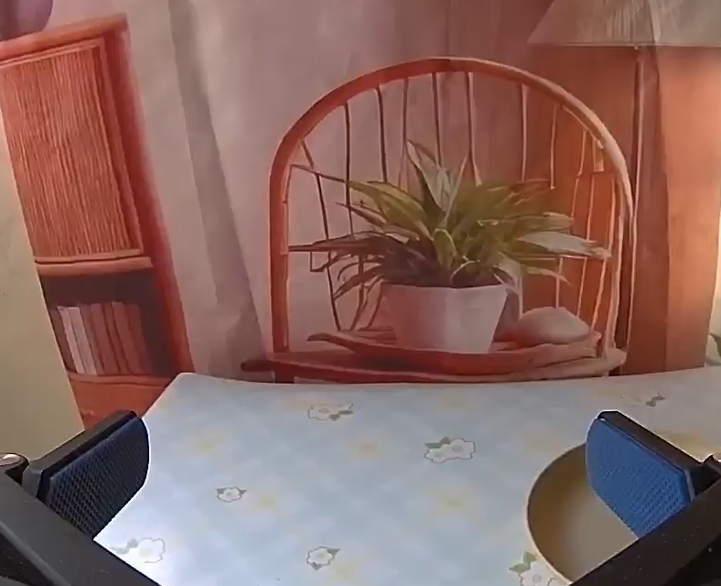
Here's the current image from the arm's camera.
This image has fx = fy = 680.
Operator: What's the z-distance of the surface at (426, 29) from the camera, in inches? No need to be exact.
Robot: around 26 in
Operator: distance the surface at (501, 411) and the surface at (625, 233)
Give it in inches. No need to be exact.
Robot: around 10 in
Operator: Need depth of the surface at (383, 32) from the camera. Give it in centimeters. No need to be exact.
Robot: around 66 cm
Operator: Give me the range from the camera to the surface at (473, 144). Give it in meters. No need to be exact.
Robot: around 0.70 m
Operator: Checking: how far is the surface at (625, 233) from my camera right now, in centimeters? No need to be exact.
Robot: around 72 cm
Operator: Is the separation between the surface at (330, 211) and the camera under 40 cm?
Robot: no
